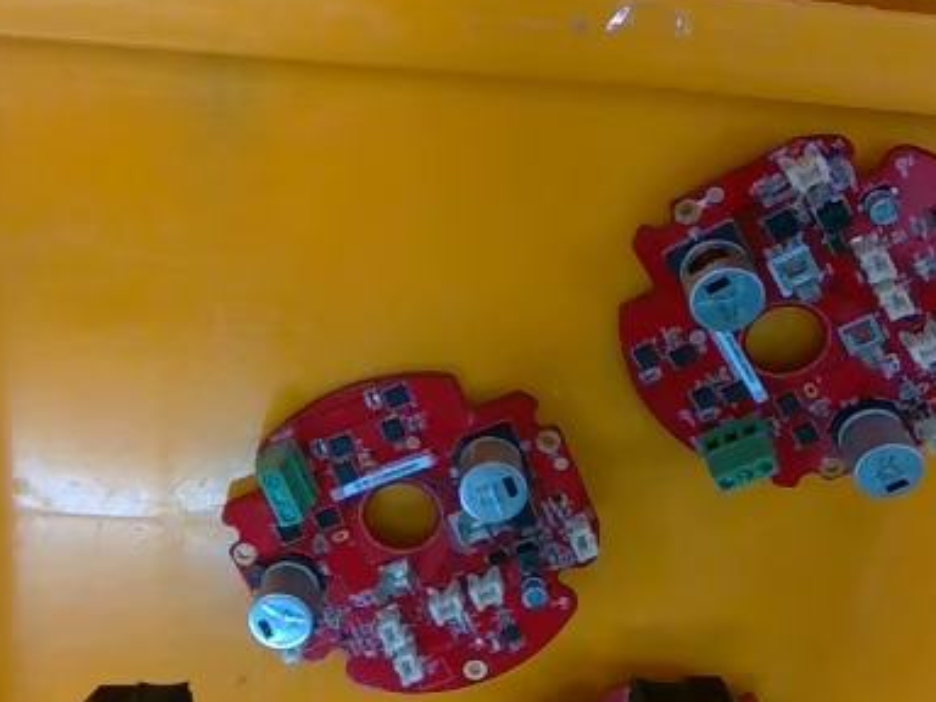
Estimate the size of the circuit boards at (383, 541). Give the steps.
Actual span ≈ 9.2 cm
Edge pixels: (245, 576), (583, 491)
Span in the image = √((583 - 245)² + (576 - 491)²) = 349 px
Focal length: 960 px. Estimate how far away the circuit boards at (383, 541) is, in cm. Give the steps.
Depth = focal length · actual span / span in the image = 960 · 9.2 / 349 = 25.3 cm
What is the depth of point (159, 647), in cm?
27.0
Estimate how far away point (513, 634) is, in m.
0.253
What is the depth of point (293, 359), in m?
0.235
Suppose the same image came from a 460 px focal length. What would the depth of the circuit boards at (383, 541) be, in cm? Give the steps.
Depth = focal length · actual span / span in the image = 460 · 9.2 / 349 = 12.1 cm
